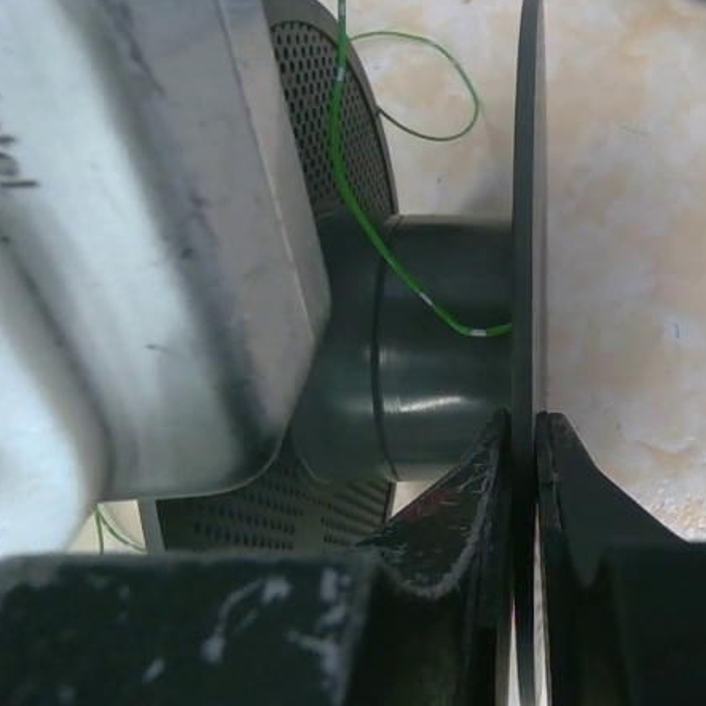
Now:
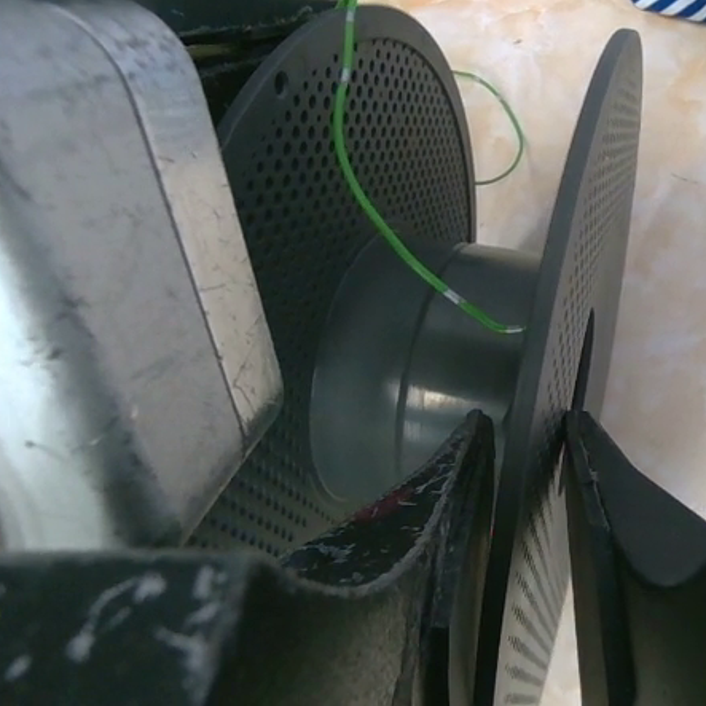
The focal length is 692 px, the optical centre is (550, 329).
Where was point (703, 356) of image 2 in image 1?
[659, 297]
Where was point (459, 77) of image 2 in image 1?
[406, 40]
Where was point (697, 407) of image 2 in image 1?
[655, 346]
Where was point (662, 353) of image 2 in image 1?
[620, 296]
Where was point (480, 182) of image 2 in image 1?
[439, 139]
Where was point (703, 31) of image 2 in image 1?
out of view
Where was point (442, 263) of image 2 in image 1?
moved
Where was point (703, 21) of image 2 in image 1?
out of view
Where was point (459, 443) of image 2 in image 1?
on the gripper
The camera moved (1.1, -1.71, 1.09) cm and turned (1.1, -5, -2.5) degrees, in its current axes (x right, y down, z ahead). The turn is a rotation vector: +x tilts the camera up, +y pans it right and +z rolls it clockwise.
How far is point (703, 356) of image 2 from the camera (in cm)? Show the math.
In image 1: (659, 297)
Lens distortion: small
Without the rotation = (659, 297) rotated by (-1.1, 5, 2.5) degrees = (723, 316)
Shift in y = 316 − 356 = -40 px
Pixels from centre = 316 − 329 = -13 px
Depth = (focal length × move down − pixels from centre × move ahead) / shift = (692 × (-1.71) − (-13) × 1.09) / (-40) = (-1183.32 − (-14.17)) / (-40) = -1169.15 / (-40) = 29.2 cm
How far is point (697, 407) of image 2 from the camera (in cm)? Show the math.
In image 1: (655, 346)
Lens distortion: small
Without the rotation = (655, 346) rotated by (-1.1, 5, 2.5) degrees = (717, 366)
Shift in y = 366 − 407 = -41 px
Pixels from centre = 366 − 329 = 37 px
Depth = (focal length × move down − pixels from centre × move ahead) / shift = (692 × (-1.71) − 37 × 1.09) / (-41) = (-1183.32 − 40.33) / (-41) = -1223.65 / (-41) = 29.8 cm
